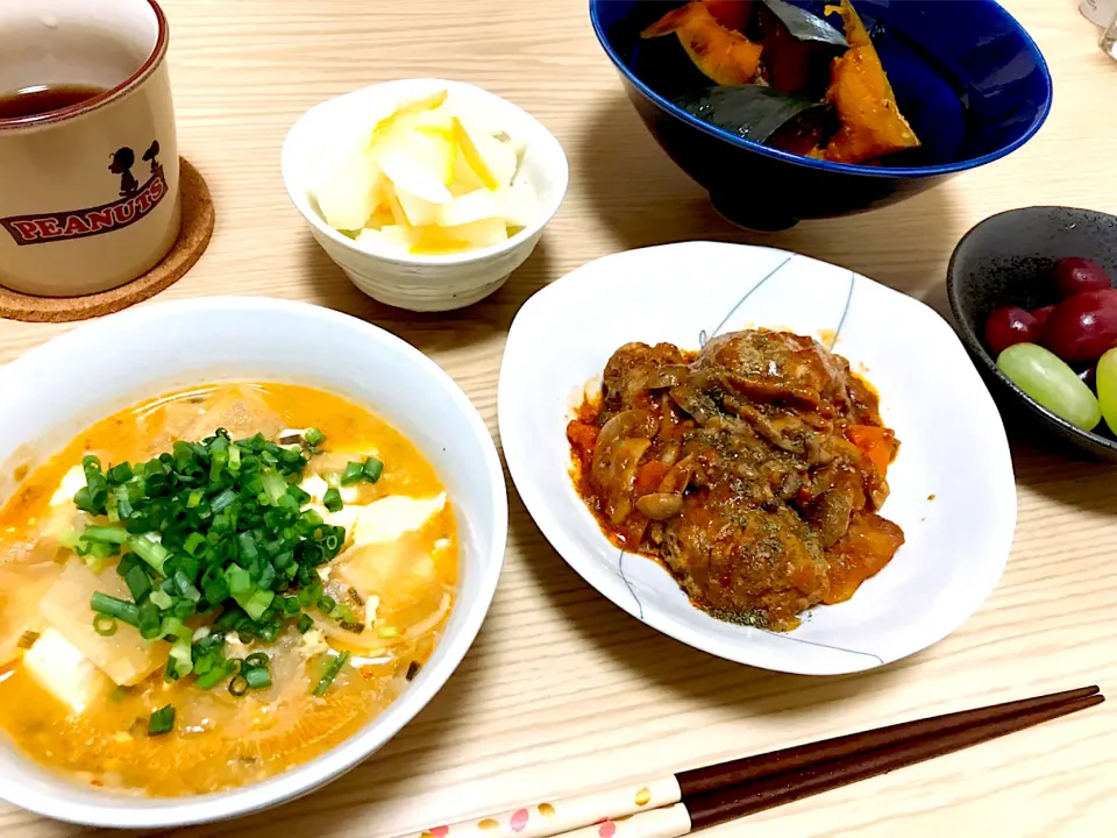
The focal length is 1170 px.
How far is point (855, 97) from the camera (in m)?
0.437
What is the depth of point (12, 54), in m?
0.391
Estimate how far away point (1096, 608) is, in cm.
38.7
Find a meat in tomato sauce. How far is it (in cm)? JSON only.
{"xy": [741, 470], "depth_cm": 37.5}
